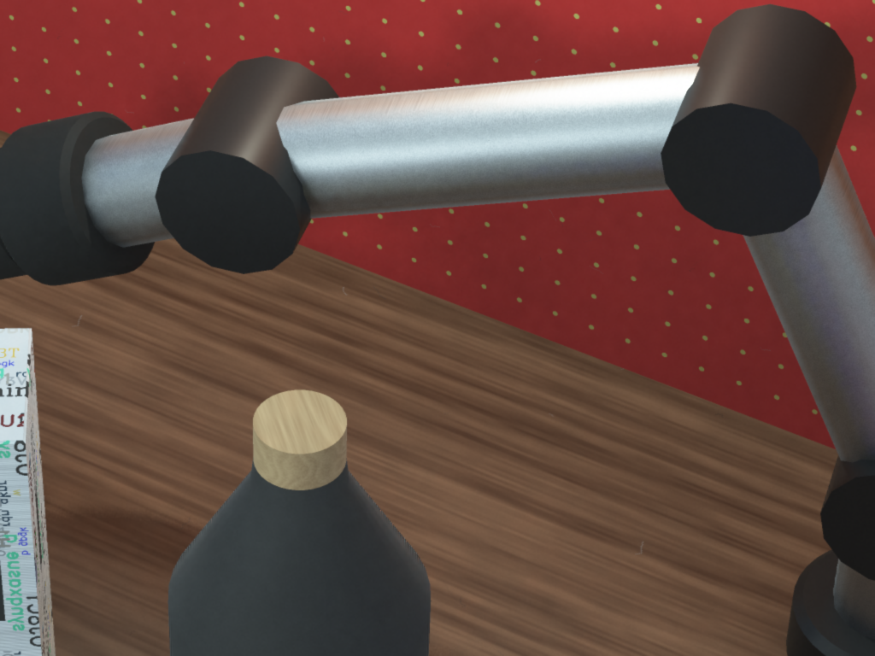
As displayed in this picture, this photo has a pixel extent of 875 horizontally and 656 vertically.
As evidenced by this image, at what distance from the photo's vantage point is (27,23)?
1.56 m

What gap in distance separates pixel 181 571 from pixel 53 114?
583mm

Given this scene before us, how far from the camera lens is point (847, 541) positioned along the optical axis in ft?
4.20

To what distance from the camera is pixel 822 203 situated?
1.20 metres

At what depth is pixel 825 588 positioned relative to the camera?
134.5 centimetres

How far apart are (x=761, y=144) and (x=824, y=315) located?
0.09 meters

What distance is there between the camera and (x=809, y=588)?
134.4 centimetres

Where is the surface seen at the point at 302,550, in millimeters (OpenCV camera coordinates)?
(-43, 71, 1016)

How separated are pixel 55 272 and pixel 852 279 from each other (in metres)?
0.33

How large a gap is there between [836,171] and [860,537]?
0.16 meters

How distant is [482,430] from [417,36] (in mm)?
184

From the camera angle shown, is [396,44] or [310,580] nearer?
[310,580]

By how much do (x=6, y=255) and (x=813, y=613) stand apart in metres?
0.37

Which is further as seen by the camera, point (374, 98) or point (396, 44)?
point (396, 44)

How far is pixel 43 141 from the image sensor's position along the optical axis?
51.31 inches

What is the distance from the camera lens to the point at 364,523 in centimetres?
102.9

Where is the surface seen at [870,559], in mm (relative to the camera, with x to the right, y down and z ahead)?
(175, 94, 1281)

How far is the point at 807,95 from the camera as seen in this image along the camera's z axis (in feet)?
3.85

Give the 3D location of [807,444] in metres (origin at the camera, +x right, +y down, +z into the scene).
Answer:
(0.171, 0.054, 1.463)

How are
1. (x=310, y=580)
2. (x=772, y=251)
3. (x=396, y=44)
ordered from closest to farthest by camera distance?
(x=310, y=580) → (x=772, y=251) → (x=396, y=44)

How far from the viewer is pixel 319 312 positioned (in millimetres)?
1523

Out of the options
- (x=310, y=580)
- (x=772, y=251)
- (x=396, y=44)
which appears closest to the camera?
(x=310, y=580)
